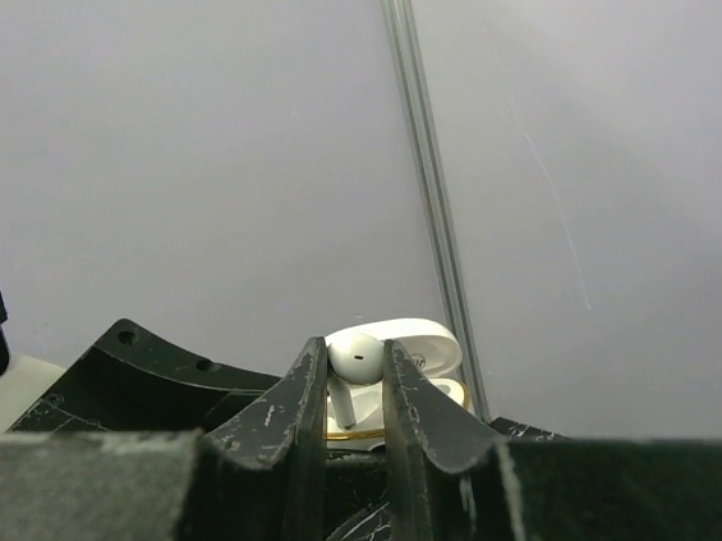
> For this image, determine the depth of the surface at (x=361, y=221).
75.2 centimeters
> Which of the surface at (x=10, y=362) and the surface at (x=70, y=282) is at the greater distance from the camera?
the surface at (x=70, y=282)
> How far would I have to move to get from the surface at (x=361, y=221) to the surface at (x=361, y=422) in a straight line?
60.2 centimeters
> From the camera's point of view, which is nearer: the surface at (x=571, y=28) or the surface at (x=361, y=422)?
the surface at (x=361, y=422)
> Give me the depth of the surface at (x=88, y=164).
53.3 centimeters
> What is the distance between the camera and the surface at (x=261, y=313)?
65.9 centimeters
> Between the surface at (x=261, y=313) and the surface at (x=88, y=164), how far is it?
26.5 centimeters
